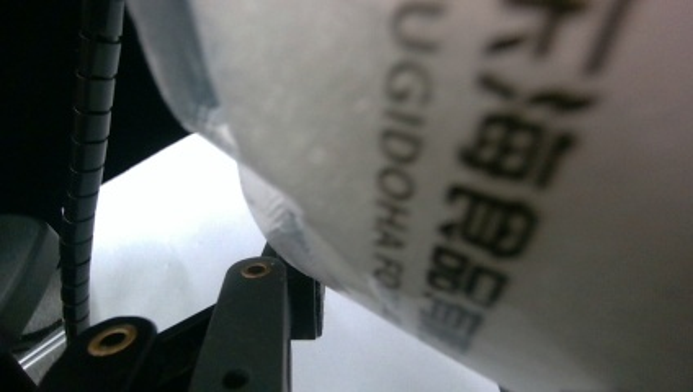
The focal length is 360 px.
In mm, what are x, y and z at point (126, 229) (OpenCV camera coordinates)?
(-181, 28, 292)

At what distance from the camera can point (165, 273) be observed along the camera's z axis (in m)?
0.25

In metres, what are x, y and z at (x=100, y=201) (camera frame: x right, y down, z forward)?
(-0.225, 0.006, 0.323)

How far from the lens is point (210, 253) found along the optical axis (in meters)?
0.26

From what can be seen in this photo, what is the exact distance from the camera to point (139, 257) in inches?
10.56

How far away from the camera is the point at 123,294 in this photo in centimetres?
24.8

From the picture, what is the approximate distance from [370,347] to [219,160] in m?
0.22

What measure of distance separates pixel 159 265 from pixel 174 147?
0.14 meters

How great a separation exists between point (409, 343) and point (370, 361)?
0.073 ft

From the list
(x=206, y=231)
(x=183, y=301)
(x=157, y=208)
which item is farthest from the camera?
(x=157, y=208)

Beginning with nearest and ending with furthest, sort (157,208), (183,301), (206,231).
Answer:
(183,301) → (206,231) → (157,208)

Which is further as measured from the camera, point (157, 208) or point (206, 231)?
point (157, 208)

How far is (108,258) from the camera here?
0.900 feet

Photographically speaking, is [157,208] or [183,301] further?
[157,208]

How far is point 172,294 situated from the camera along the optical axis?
238 millimetres

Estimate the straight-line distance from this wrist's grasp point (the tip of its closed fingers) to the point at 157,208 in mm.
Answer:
252

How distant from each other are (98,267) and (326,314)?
19.1 cm

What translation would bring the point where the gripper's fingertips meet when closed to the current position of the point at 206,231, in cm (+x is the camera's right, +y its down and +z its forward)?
(-11.5, 2.1, 15.8)

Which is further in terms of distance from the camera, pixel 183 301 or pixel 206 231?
pixel 206 231

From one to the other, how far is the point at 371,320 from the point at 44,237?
185mm

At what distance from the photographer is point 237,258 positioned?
24.5cm

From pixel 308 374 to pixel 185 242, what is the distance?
0.470 feet

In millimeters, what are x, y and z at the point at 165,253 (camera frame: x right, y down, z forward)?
(-134, 44, 264)

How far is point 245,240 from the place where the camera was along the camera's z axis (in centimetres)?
25.5

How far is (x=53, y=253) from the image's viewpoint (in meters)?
0.20
